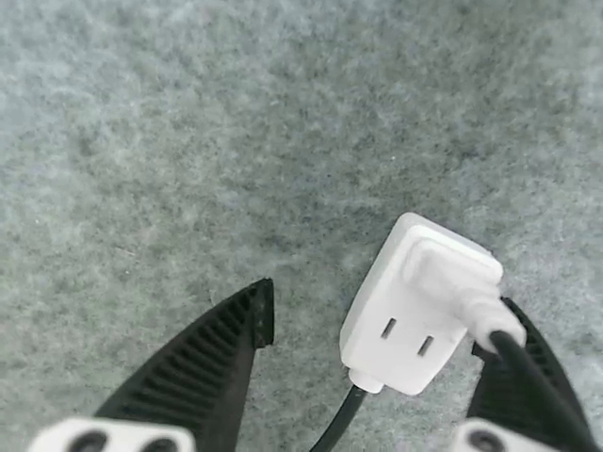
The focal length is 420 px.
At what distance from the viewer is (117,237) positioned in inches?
5.19

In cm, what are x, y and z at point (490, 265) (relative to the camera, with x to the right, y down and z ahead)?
(5.1, 1.1, 12.0)

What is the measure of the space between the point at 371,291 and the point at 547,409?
6.0cm

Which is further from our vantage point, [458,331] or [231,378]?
[458,331]

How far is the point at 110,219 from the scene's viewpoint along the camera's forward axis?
0.13 metres

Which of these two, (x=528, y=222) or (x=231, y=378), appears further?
(x=528, y=222)

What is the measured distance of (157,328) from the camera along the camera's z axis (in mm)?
142

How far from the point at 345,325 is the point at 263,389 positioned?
39 millimetres

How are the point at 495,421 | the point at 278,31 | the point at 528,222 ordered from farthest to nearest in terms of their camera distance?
the point at 528,222 → the point at 278,31 → the point at 495,421

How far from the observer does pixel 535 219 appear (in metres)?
0.14

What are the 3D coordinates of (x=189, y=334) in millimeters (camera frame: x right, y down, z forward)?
(-28, 25, 98)

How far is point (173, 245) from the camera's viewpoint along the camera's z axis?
0.437 ft

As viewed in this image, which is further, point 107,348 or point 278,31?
point 107,348

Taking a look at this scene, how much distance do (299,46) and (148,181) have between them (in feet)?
0.19

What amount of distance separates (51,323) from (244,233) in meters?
0.07

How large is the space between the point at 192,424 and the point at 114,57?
9.6cm

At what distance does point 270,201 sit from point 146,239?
41 millimetres

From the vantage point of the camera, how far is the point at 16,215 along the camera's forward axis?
0.421 ft

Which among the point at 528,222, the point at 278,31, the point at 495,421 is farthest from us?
the point at 528,222

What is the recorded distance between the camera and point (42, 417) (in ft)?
0.49

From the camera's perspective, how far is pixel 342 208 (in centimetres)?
13.2

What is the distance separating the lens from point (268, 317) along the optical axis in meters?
0.12

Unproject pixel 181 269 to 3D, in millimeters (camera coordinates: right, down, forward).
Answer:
(-41, 14, 136)
